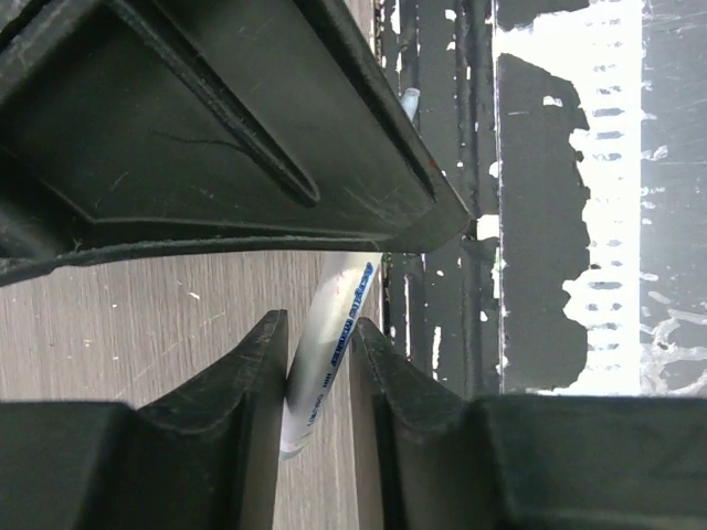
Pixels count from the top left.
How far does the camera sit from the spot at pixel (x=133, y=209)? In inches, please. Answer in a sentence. The depth of the spot at pixel (x=133, y=209) is 3.2 inches.
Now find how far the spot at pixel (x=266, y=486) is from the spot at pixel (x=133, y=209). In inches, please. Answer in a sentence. The segment joining the spot at pixel (x=133, y=209) and the spot at pixel (x=266, y=486) has a length of 2.7 inches.
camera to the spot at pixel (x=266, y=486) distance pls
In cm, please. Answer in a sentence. Seen from the camera, the spot at pixel (x=266, y=486) lies at a depth of 10.7 centimetres.
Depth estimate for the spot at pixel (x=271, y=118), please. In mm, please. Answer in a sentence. In camera coordinates, the spot at pixel (x=271, y=118) has a depth of 82 millimetres.
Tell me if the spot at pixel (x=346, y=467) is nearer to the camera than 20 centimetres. No.
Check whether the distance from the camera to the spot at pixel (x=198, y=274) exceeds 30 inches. No.
